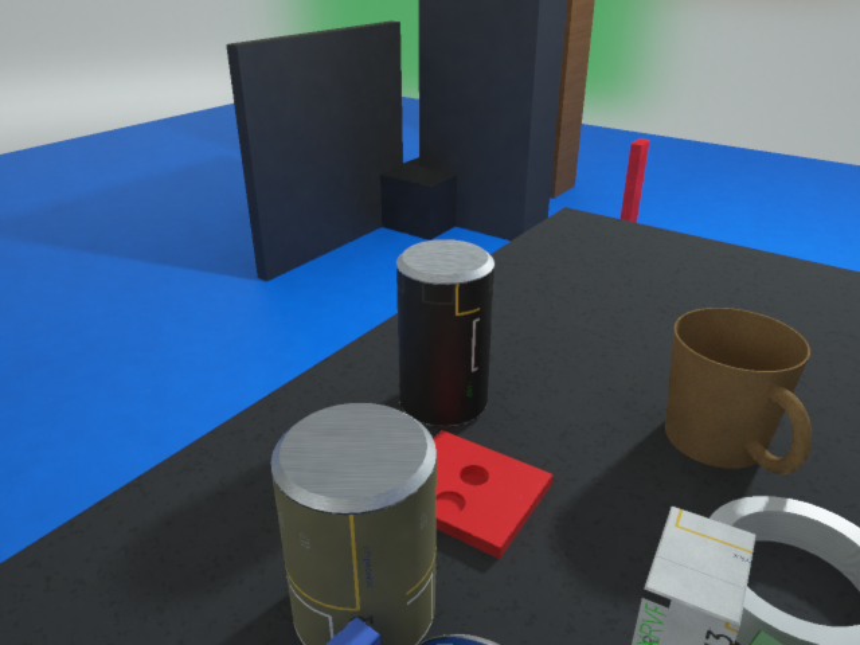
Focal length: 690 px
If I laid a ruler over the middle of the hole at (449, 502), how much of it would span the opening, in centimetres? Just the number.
2.0
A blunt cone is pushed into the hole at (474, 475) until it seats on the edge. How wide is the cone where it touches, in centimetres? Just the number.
1.9
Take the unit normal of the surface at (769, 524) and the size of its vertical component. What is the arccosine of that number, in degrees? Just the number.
90
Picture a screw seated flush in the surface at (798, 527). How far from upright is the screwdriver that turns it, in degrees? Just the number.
90
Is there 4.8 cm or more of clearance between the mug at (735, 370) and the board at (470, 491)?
Yes.
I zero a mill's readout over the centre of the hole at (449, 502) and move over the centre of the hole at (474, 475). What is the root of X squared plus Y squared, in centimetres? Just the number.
2.9
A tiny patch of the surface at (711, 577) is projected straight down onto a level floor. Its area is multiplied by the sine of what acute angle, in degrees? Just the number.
90
